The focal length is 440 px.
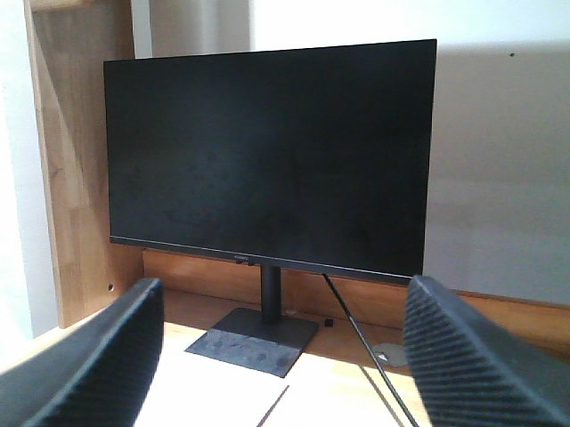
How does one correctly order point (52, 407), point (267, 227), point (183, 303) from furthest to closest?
point (183, 303)
point (267, 227)
point (52, 407)

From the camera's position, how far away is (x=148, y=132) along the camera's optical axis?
0.721 meters

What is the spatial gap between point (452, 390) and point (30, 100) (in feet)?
2.878

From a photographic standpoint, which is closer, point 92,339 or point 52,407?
point 52,407

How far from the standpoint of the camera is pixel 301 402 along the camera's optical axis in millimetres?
587

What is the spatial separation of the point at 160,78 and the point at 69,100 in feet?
0.626

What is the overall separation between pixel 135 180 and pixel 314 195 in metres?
0.321

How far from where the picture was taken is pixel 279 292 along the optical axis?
0.784 m

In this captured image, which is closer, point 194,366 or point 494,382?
point 494,382

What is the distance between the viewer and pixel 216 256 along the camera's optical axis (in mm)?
697

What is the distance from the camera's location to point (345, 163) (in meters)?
0.597

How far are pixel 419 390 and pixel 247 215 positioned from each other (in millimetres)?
572

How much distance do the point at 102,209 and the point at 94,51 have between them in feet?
0.971

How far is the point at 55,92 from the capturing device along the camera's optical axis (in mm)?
740

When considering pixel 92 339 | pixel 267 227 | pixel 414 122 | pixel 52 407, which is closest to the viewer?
pixel 52 407

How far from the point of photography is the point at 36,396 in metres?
0.067

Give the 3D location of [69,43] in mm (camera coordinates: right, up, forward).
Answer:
(-369, 263, 756)

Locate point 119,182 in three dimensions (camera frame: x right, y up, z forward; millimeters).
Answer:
(-286, 24, 758)

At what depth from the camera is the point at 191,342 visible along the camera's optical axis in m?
0.740

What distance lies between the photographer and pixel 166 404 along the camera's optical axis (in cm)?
57.4

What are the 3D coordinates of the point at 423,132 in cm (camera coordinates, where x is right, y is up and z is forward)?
(17.5, 8.0, 55.5)

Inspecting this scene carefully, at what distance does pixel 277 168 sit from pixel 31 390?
0.574 meters

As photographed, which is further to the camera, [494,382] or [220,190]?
[220,190]
